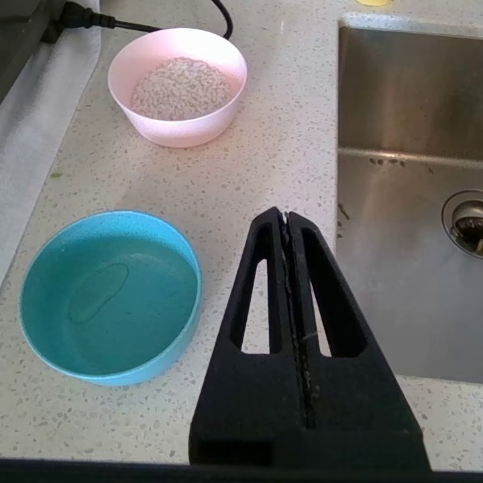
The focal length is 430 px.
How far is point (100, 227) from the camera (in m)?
0.312
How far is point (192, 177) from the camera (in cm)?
39.1
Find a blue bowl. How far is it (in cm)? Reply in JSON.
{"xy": [109, 304], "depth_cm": 32.4}
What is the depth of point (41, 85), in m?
0.435
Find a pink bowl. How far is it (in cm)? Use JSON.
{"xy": [168, 44], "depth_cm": 43.6}
